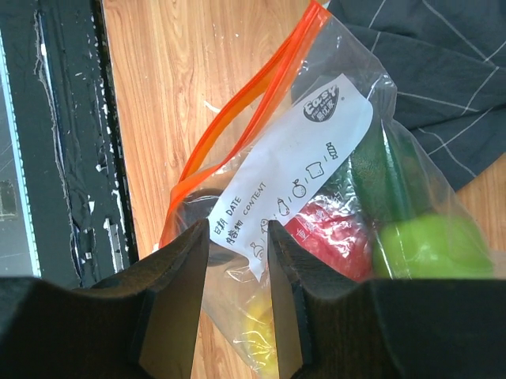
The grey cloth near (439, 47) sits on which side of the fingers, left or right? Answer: Right
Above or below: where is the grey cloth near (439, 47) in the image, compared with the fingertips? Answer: Above
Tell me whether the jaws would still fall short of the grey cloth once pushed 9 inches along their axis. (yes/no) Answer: No
